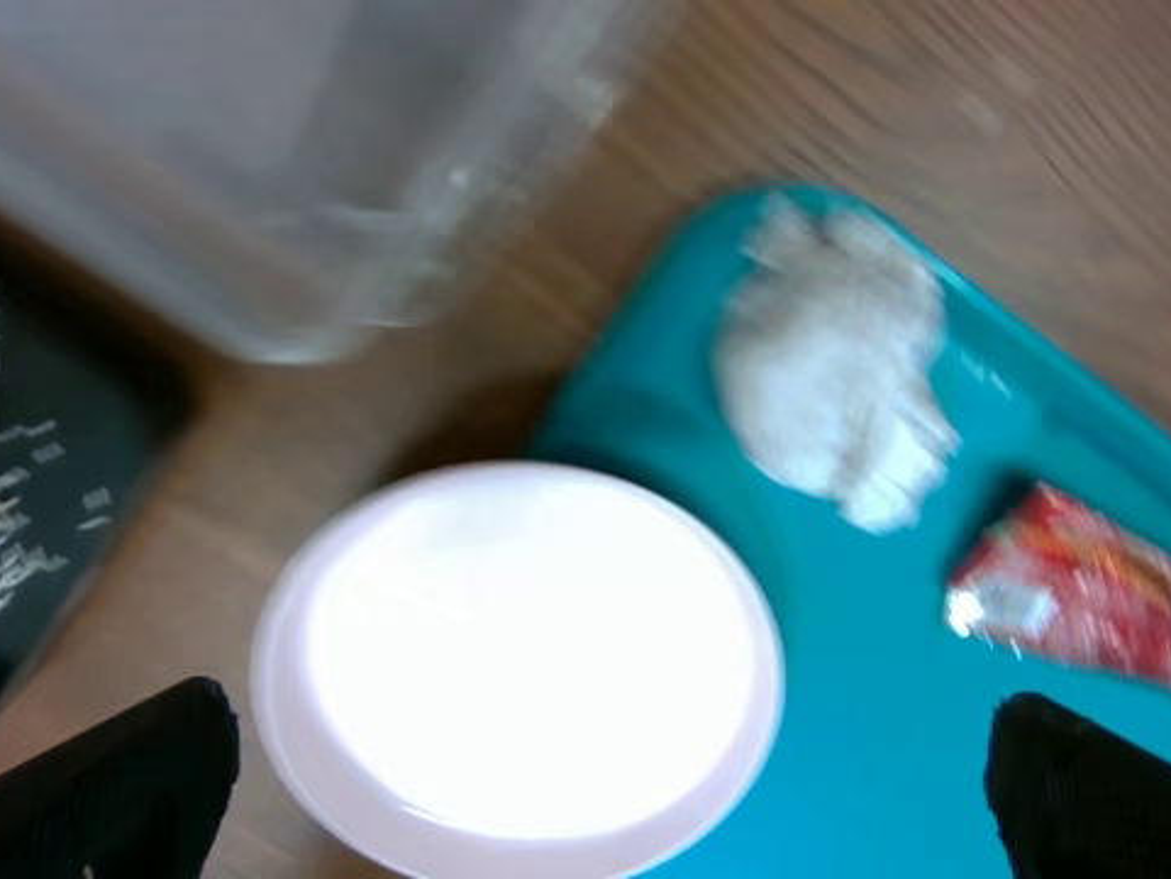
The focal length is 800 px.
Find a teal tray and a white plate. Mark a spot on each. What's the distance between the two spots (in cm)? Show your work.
Teal tray: at (864, 806), depth ≈ 32.9 cm
White plate: at (518, 643), depth ≈ 30.2 cm
Difference in the image plane ≈ 16.0 cm
Depth difference = 32.9 - 30.2 = 2.7 cm
Straight-line distance = sqrt(difference in the image plane^2 + depth difference^2) = sqrt(16.0^2 + 2.7^2) = 16.2 cm
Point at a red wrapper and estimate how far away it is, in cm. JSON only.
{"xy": [1064, 589], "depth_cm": 28.4}
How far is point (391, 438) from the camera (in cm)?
29.4
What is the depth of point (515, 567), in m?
0.292
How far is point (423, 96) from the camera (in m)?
0.261
